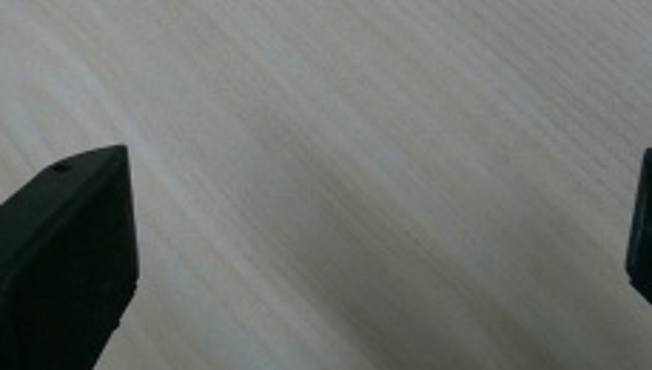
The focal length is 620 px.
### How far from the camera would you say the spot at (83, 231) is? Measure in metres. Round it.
approximately 0.08 m

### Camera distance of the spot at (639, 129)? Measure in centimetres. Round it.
approximately 12 cm

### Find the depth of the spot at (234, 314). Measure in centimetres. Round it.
approximately 14 cm

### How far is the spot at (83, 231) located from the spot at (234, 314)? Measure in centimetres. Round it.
approximately 6 cm

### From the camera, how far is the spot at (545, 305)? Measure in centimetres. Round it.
approximately 13 cm

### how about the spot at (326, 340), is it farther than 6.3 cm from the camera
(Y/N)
Y

